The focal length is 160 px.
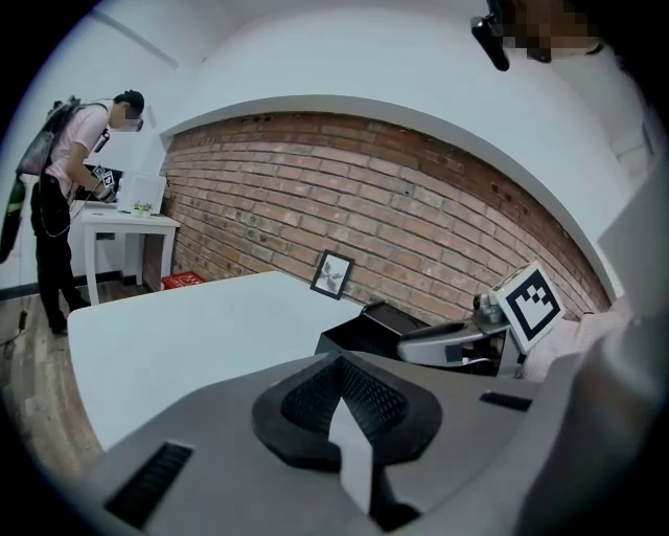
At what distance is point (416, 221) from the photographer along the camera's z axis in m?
0.502

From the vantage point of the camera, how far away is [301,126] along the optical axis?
548 mm

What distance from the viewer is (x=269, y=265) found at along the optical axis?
2.043 ft

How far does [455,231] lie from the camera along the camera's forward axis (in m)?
0.477

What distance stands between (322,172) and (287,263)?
382 mm

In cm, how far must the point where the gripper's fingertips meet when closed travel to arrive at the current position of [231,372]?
15.8

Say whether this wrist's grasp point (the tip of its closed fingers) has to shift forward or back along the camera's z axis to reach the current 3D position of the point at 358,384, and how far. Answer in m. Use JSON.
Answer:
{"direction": "back", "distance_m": 0.026}

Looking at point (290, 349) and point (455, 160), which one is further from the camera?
point (455, 160)

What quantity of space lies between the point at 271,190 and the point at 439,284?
0.758 m

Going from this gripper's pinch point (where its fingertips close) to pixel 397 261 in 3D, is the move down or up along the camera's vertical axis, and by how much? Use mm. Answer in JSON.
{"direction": "up", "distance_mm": 81}

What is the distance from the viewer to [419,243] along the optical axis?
0.506m

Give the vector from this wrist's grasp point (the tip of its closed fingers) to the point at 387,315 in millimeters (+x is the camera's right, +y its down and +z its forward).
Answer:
(104, 50, 222)

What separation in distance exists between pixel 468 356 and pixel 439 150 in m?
0.689

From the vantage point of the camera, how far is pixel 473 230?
461 mm

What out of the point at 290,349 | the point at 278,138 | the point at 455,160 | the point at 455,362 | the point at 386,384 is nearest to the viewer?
the point at 386,384

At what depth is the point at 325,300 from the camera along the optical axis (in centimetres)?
49.0

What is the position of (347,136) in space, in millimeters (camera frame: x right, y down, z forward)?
(44, -529, 518)

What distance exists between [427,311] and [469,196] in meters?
0.461

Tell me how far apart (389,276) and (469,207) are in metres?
0.404

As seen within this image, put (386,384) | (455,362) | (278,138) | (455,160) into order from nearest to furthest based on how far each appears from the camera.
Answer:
(386,384) < (455,362) < (455,160) < (278,138)

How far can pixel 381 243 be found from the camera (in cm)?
53.2

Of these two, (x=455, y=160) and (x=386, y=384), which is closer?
(x=386, y=384)

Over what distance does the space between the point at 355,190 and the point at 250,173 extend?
1.653 ft

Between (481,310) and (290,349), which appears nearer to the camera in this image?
(481,310)

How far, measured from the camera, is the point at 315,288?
0.539 m

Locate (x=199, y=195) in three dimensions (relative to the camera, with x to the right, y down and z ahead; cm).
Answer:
(-79.7, -42.9, 69.1)

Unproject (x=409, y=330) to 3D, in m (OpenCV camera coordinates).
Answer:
(0.146, 0.123, 0.290)
